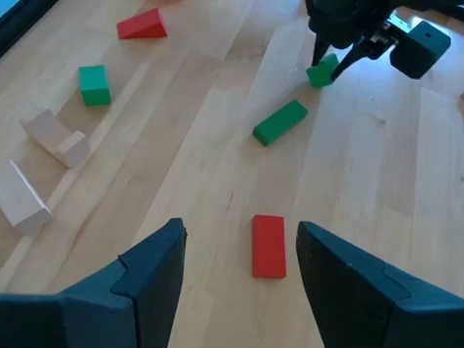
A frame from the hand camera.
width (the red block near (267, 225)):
3cm
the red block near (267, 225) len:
6cm
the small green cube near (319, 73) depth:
42cm
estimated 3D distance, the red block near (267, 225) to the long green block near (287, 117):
15cm
